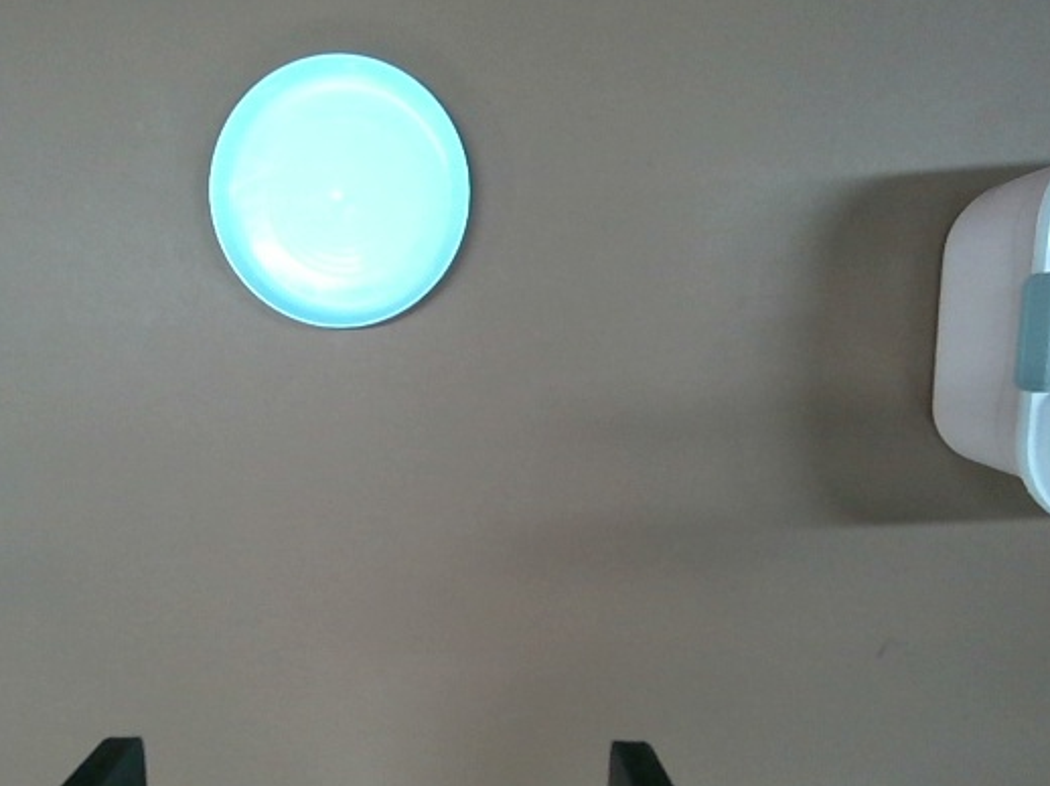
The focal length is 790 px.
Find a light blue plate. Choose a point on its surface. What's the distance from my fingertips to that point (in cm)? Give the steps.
Where the fingertips would meet: pixel (376, 785), depth: about 16.4 cm
Light blue plate: pixel (341, 167), depth: about 55.7 cm
Ahead = object depth - fingertip depth = 55.7 - 16.4 = 39.3 cm
Right of the fingertips: about -5.0 cm
Down from the fingertips: about -29.1 cm
Straight-line distance = sqrt(ahead^2 + right^2 + down^2) = sqrt(39.3^2 + (-5.0)^2 + (-29.1)^2) = 49.2 cm
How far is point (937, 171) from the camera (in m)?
0.55
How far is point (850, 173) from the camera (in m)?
0.55
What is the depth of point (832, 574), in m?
0.61
